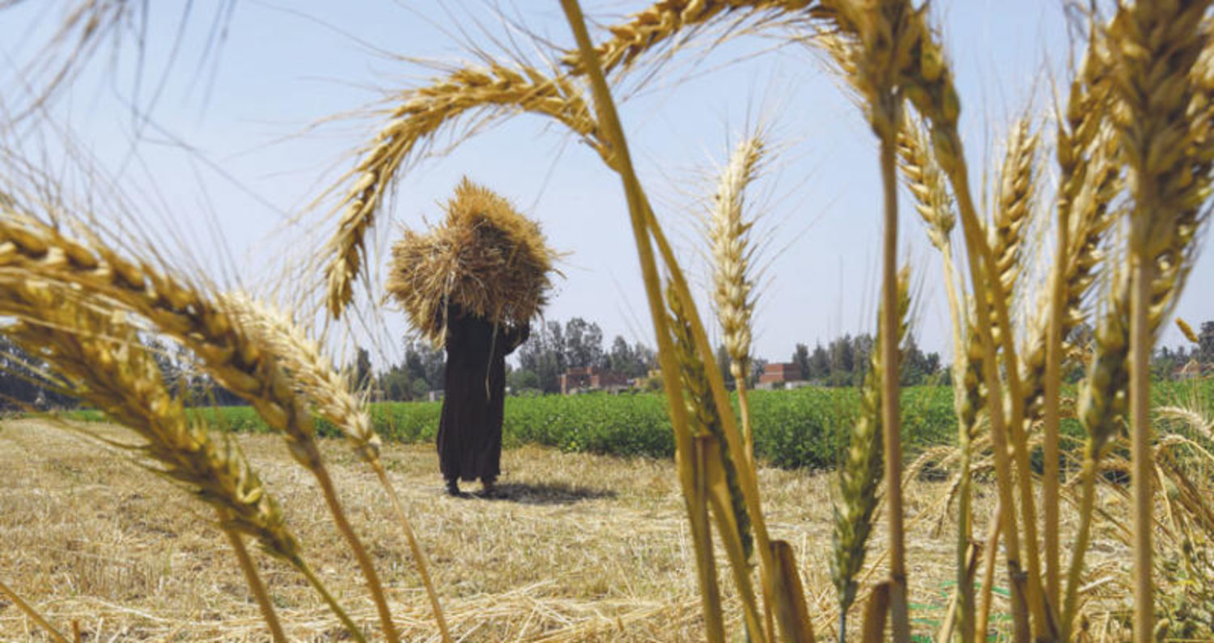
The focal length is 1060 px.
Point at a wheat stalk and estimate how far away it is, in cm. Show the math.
Position in the image: (1070, 277)
Edge pixels: (1055, 616), (1094, 29)
Size in the image = sqrt((1094 - 1055)^2 + (616 - 29)^2) = 588 px
Actual size ≈ 25.0 cm
Depth = focal length * actual size / size in the image = 1060 * 25.0 / 588 = 45.1 cm
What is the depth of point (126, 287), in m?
0.458
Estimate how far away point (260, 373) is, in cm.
48.0
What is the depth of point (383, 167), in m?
0.566
